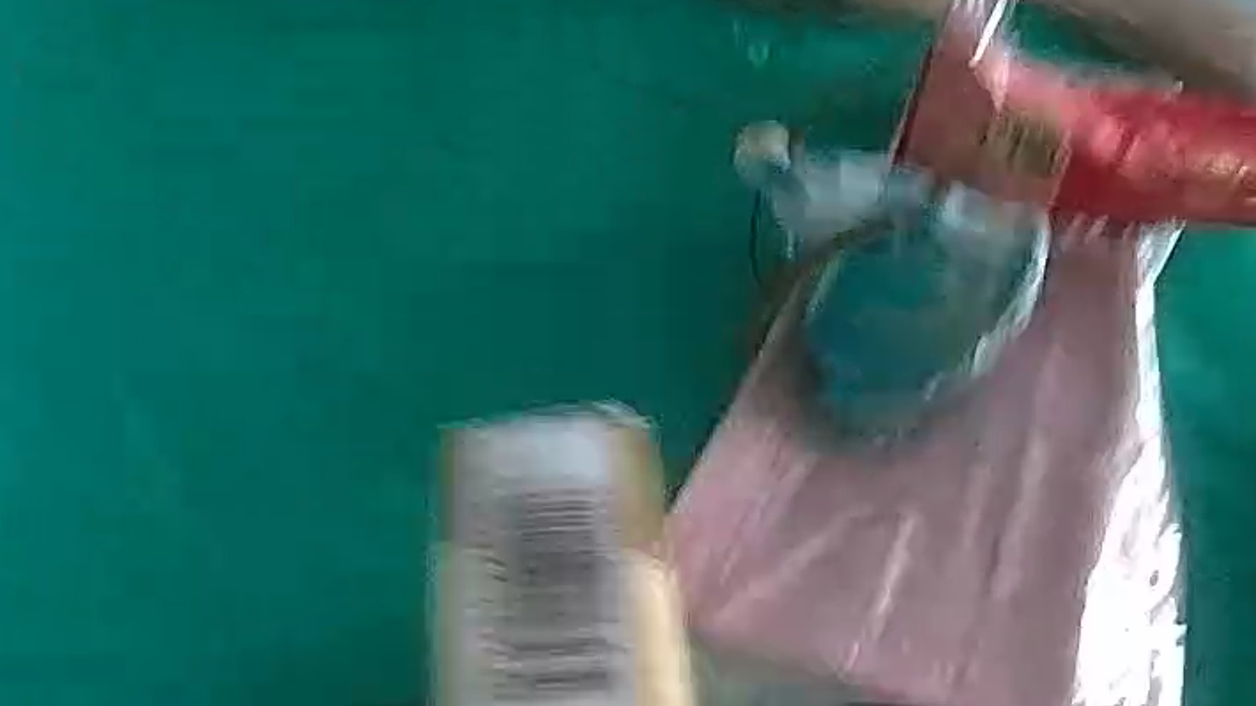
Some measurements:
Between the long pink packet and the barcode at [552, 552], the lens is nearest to the barcode.
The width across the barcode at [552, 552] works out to 0.6 inches.
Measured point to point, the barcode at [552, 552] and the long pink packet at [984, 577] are 3.4 inches apart.
